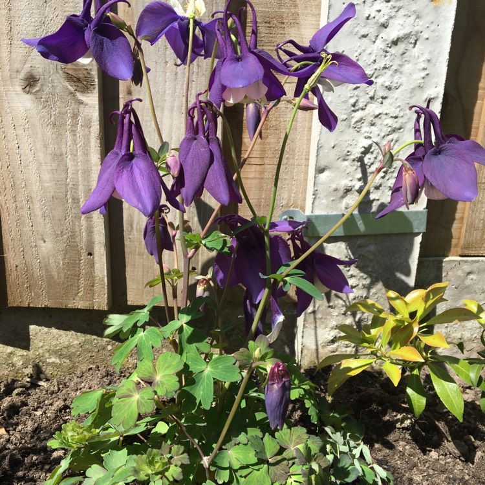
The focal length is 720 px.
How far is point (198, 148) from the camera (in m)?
0.343
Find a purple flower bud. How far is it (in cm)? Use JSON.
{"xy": [277, 394], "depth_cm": 34.4}
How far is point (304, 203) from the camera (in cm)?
51.2
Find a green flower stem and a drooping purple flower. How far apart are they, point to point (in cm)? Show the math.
Green flower stem: pixel (181, 214), depth: about 38.2 cm
Drooping purple flower: pixel (254, 267), depth: about 38.2 cm
Difference in the image plane: about 4.8 cm
Depth difference = 38.2 - 38.2 = 0.0 cm
Distance = sqrt(difference in the image plane^2 + depth difference^2) = sqrt(4.8^2 + 0.0^2) = 4.8 cm
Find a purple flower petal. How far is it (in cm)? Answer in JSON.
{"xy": [194, 165], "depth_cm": 34.1}
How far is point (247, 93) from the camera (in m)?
0.346
